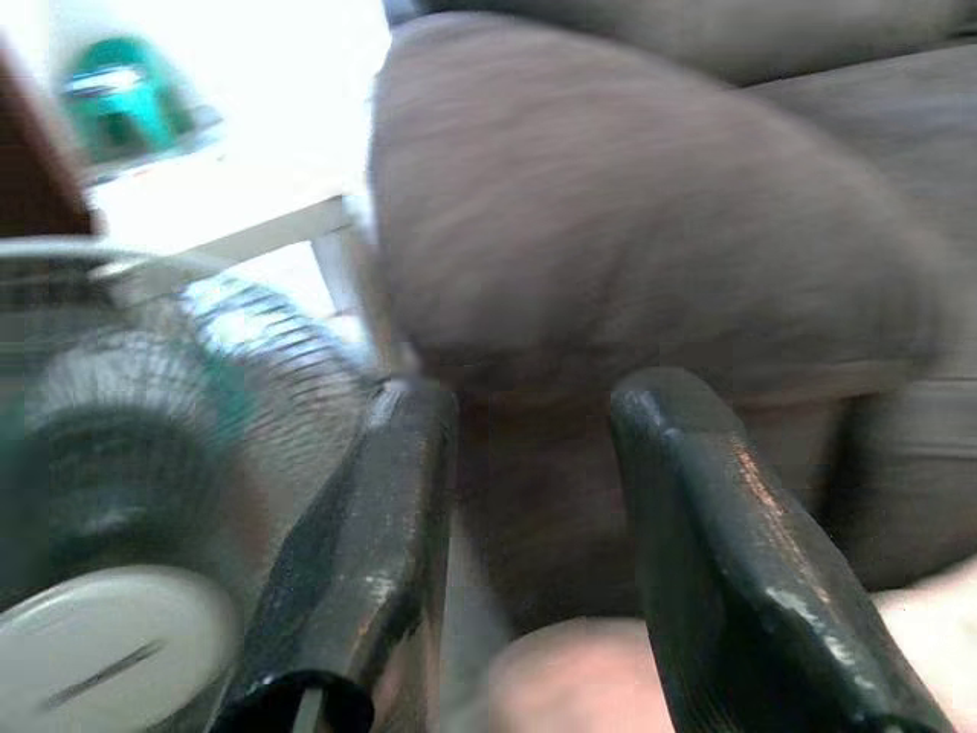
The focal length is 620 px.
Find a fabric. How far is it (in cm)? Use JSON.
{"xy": [599, 214], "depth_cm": 22.8}
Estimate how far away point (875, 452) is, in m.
0.344
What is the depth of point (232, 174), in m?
1.032
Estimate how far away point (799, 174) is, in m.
0.249
